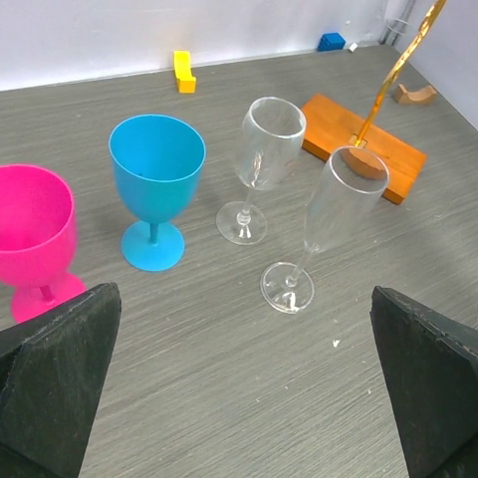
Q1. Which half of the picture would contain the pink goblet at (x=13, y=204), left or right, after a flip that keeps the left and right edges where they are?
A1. left

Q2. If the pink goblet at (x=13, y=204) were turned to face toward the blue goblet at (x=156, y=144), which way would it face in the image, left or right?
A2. right

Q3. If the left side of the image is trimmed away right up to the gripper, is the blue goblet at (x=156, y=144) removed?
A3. yes

